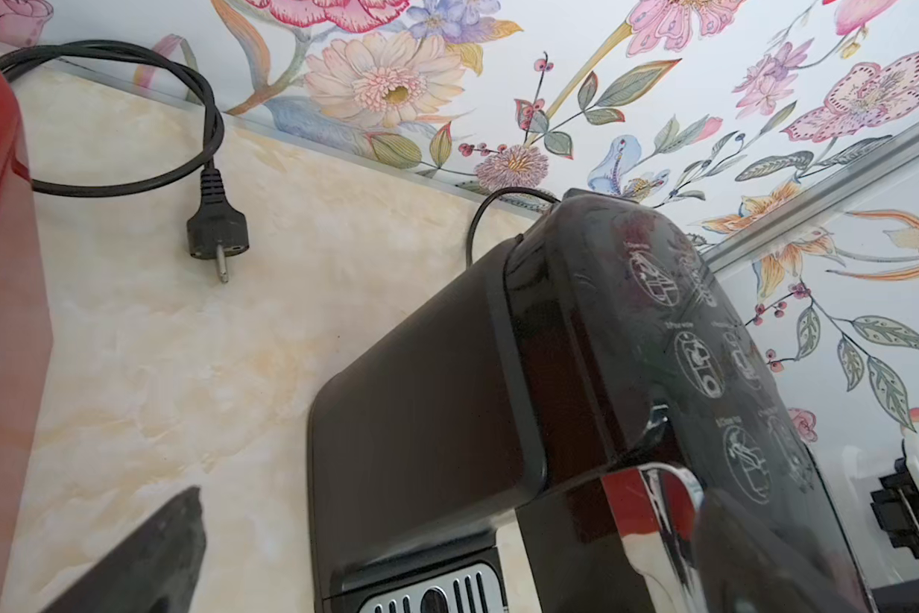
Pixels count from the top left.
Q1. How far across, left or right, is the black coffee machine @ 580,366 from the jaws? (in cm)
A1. To be in line with the black coffee machine, the fingertips should slide 4.4 cm to the right.

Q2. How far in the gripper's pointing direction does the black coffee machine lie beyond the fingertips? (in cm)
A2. Depth-wise, along the approach, the black coffee machine lies in front of the fingers by 7.1 cm.

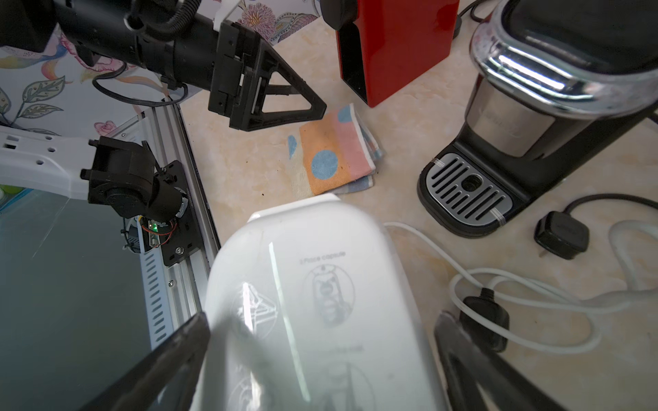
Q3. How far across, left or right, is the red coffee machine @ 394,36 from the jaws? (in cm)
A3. To be in line with the red coffee machine @ 394,36, the fingertips should slide 10.6 cm to the right.

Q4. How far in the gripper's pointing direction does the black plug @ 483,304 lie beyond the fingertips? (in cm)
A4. Depth-wise, along the approach, the black plug @ 483,304 lies in front of the fingers by 11.4 cm.

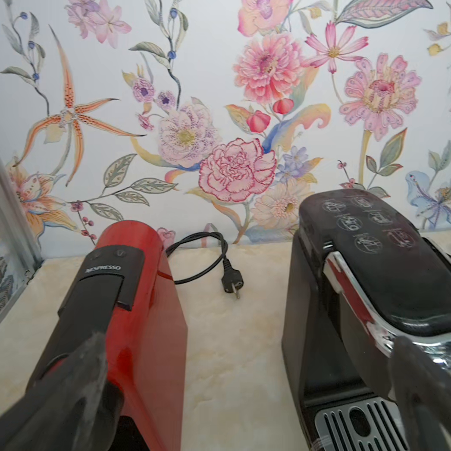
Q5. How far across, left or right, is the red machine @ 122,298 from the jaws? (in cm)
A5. To be in line with the red machine @ 122,298, the fingertips should slide 11.4 cm to the left.

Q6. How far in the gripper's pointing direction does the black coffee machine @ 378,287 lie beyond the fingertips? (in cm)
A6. Depth-wise, along the approach, the black coffee machine @ 378,287 lies in front of the fingers by 9.9 cm.

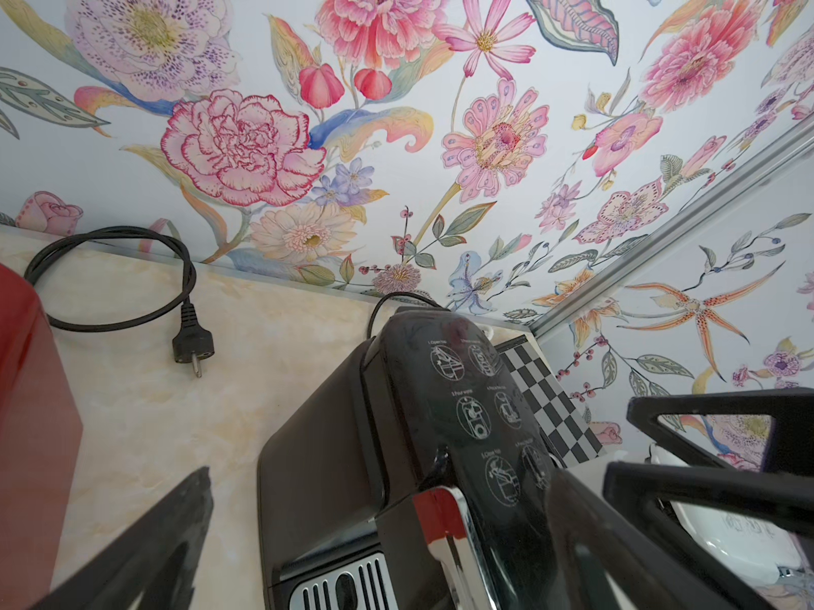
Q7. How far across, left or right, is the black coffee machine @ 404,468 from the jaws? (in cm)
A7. To be in line with the black coffee machine, the fingertips should slide 1.2 cm to the right.

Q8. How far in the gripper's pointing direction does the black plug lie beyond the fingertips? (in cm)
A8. Depth-wise, along the approach, the black plug lies in front of the fingers by 22.5 cm.

